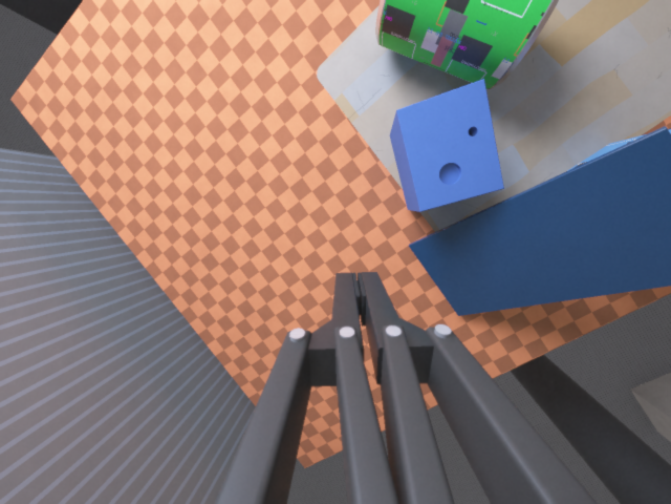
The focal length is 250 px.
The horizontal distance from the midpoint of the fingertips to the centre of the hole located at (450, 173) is 8.8 cm.
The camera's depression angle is 77 deg.
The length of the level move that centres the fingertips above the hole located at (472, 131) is 11.8 cm.
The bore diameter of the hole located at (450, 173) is 1.6 cm.
